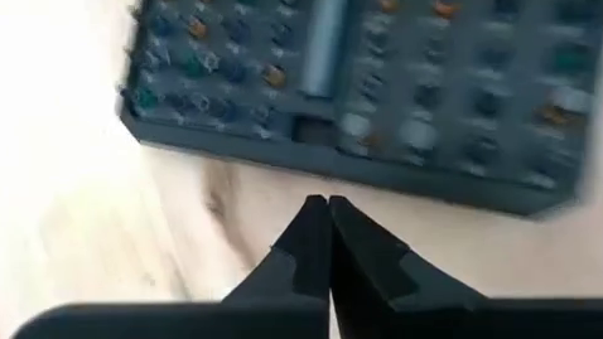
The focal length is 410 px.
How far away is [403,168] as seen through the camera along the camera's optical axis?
0.134m

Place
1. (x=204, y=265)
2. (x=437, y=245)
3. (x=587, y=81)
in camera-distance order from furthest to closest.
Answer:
(x=204, y=265)
(x=437, y=245)
(x=587, y=81)

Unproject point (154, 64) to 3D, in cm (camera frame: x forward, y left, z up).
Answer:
(16.3, 6.0, 4.3)

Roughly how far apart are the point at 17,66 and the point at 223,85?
138 mm

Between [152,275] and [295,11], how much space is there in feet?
0.414

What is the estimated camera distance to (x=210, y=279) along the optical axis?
0.560ft

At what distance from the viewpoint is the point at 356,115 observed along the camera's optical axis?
0.139 m

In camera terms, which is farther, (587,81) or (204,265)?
(204,265)

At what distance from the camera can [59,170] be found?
0.198 metres

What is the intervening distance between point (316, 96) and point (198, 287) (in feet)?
0.310

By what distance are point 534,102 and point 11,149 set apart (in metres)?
0.239

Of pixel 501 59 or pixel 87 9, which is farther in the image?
pixel 87 9

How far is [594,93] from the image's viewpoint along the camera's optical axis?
12.3cm

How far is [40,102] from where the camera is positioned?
20.4 cm

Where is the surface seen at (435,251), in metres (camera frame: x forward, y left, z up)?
(0.145, -0.047, -0.028)

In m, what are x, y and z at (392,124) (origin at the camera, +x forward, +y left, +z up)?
(0.135, -0.030, 0.015)

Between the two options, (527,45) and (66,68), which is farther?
(66,68)

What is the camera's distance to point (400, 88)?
13.5 centimetres

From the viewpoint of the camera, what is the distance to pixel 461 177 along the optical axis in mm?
129

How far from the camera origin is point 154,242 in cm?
18.0

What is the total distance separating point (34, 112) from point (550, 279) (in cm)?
23.8

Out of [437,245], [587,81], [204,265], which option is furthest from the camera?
[204,265]
